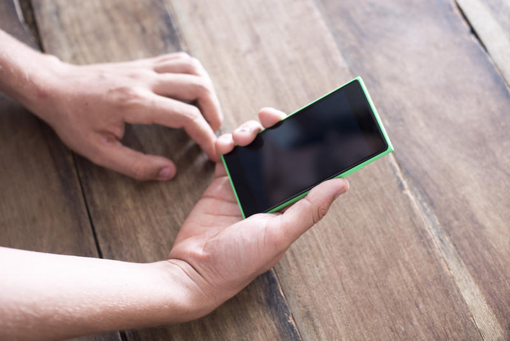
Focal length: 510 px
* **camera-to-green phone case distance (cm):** 38.6
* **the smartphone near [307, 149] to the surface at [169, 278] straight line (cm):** 14.5
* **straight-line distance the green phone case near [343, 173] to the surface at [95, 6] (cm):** 31.8
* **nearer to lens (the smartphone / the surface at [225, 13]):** smartphone
